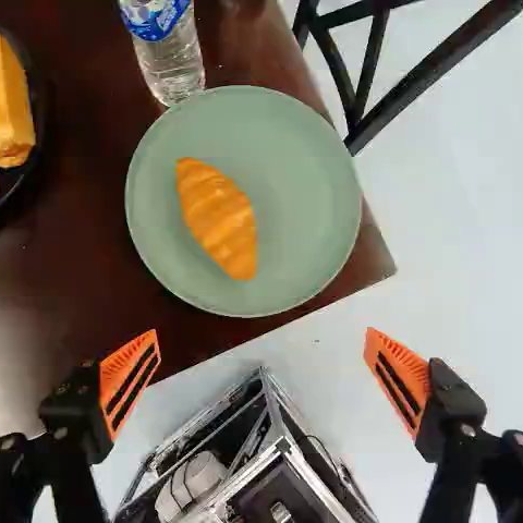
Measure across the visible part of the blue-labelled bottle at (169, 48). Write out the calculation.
True span: about 5.7 cm
Endpoints: (137, 54), (198, 44)
Apparent span = sqrt((198 - 137)^2 + (54 - 44)^2) = 62 px
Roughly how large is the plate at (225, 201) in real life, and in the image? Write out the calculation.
True span: about 25.7 cm
Endpoints: (124, 201), (362, 201)
Apparent span = 362 - 124 = 238 px
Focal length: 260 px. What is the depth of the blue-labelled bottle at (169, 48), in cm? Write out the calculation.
Depth = focal length * true span / apparent span = 260 * 5.7 / 62 = 23.9 cm
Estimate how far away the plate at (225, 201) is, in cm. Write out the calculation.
Depth = focal length * true span / apparent span = 260 * 25.7 / 238 = 28.1 cm
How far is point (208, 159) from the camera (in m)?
0.290
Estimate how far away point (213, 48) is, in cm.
30.6
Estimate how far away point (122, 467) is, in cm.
97.5
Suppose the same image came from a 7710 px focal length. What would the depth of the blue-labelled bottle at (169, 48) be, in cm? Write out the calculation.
Depth = focal length * true span / apparent span = 7710 * 5.7 / 62 = 708.8 cm
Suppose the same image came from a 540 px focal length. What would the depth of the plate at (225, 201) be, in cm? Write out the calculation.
Depth = focal length * true span / apparent span = 540 * 25.7 / 238 = 58.3 cm
